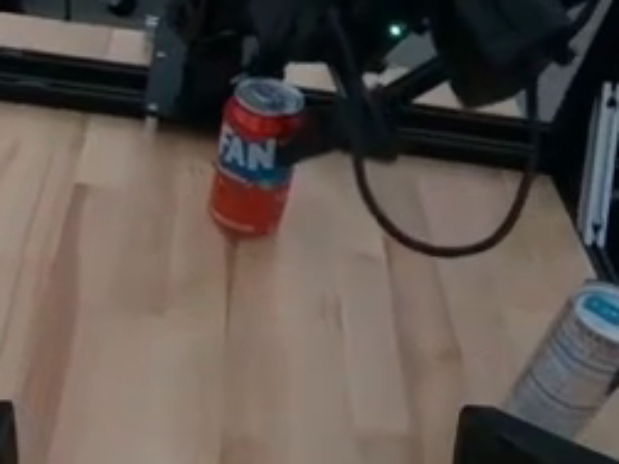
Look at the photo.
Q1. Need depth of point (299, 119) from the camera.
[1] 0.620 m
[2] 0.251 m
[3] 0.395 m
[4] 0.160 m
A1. [1]

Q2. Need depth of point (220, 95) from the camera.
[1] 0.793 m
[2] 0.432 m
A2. [1]

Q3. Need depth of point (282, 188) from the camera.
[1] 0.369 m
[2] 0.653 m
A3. [2]

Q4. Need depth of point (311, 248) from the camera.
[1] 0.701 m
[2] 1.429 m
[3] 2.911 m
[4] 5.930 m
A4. [1]

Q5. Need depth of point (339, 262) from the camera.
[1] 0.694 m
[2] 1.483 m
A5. [1]

